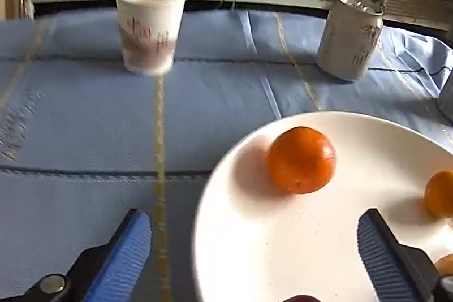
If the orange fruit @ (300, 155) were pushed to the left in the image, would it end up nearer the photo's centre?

yes

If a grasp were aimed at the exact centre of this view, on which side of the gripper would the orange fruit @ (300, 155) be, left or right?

right

